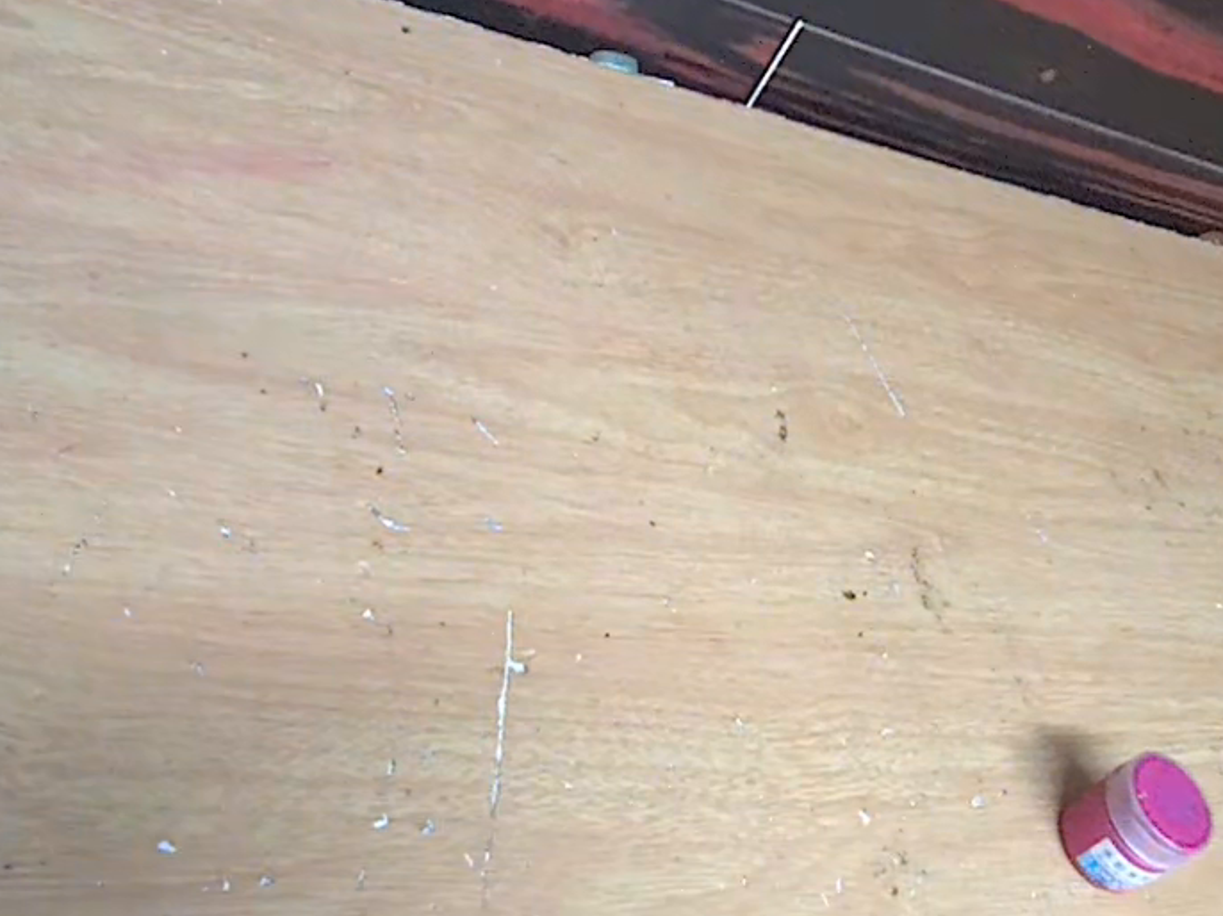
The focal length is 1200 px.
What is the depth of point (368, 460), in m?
0.348
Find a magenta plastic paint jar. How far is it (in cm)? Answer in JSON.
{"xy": [1141, 824], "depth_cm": 36.3}
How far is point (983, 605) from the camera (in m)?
0.433
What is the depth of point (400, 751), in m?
0.307
